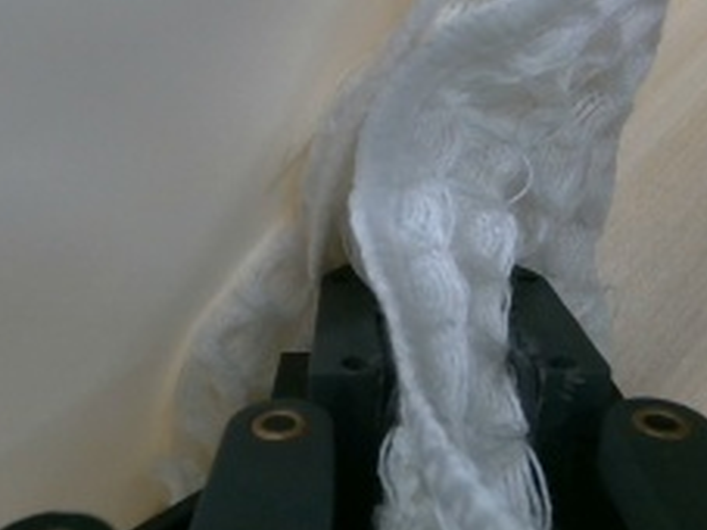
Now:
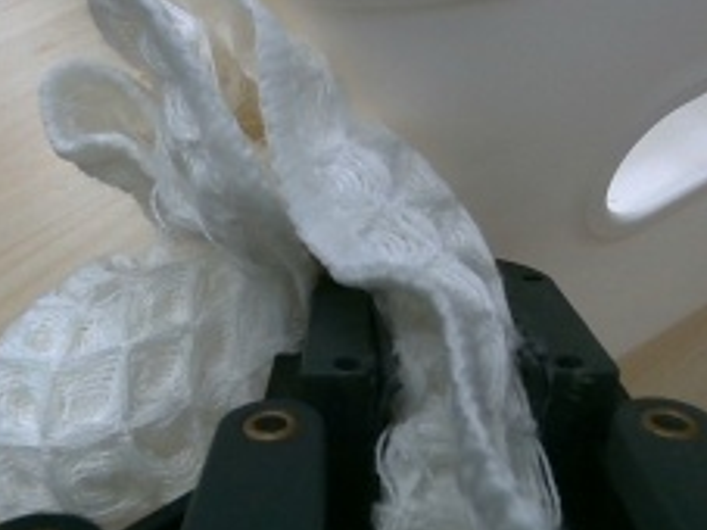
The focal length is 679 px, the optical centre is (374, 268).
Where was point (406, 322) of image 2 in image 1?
moved
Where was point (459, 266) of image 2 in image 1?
moved
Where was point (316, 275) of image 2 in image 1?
moved
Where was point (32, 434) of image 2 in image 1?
out of view
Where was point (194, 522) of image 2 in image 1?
on the gripper
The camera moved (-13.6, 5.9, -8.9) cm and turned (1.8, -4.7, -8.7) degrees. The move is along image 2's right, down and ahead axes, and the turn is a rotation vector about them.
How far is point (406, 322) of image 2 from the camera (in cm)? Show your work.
Same point in image 1: it moved, so can't triangulate
Depth by eye ≈ 8.8 cm
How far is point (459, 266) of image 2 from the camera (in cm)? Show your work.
Same point in image 1: it moved, so can't triangulate
Depth by eye ≈ 9.0 cm
